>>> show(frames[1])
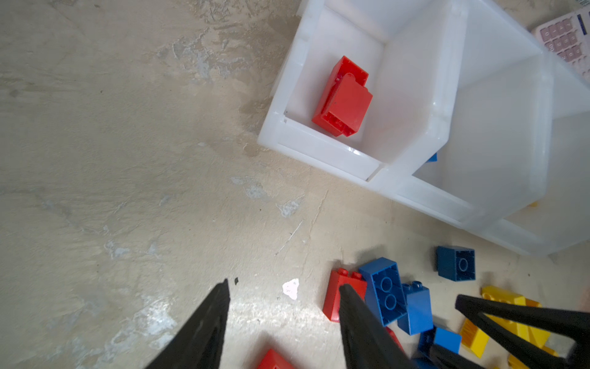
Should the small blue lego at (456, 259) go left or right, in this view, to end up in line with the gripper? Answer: left
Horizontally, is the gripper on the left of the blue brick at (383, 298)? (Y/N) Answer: Y
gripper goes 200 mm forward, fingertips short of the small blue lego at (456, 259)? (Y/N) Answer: N
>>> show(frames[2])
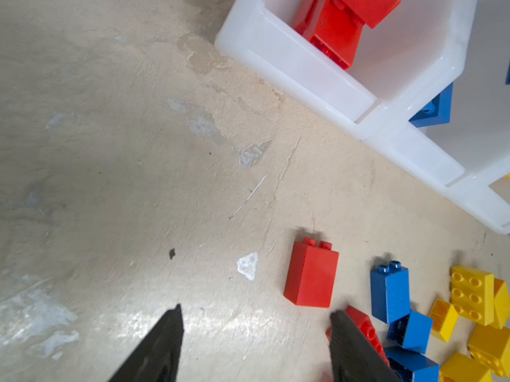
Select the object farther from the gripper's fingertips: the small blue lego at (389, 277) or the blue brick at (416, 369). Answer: the blue brick
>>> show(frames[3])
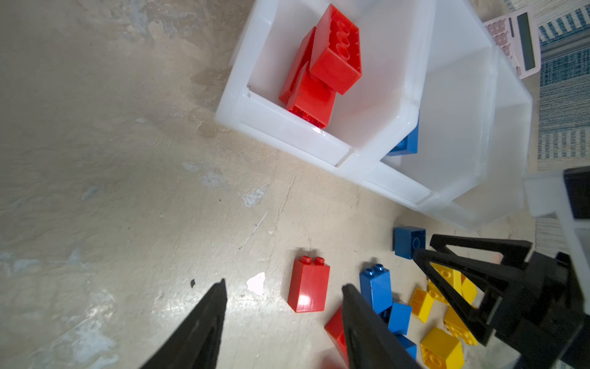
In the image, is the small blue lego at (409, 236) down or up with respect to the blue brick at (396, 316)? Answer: up
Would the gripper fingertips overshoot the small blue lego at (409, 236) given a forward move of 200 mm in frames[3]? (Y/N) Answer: Y
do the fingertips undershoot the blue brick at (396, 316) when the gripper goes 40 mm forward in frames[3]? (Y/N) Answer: Y
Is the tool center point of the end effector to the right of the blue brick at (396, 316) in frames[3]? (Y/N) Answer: N
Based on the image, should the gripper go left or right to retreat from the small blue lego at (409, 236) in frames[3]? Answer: left
